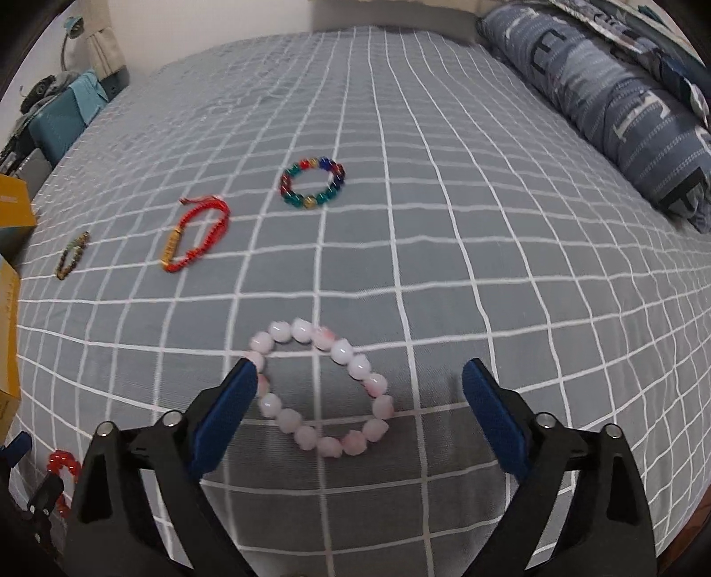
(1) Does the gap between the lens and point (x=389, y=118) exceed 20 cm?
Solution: yep
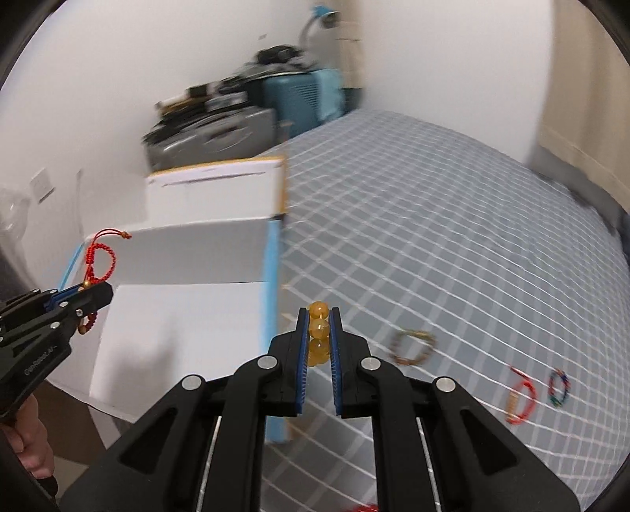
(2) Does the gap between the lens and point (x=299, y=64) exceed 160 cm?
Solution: nope
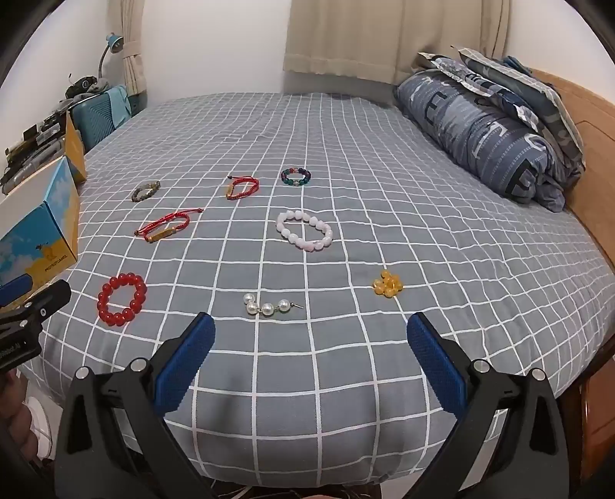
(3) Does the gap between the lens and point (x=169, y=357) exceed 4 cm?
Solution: yep
